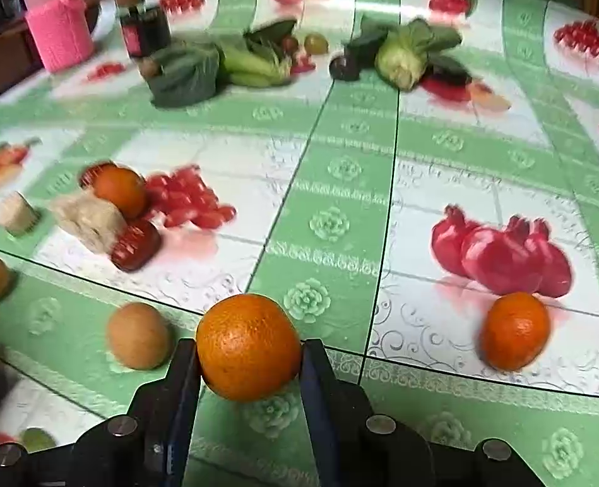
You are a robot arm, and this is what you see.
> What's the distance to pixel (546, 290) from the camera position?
6.9 inches
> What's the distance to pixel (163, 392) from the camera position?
3.5 inches
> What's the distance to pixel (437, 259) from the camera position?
7.5 inches
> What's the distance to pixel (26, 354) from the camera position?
5.9 inches
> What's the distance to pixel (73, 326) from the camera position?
6.4 inches
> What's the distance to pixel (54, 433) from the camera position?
4.9 inches
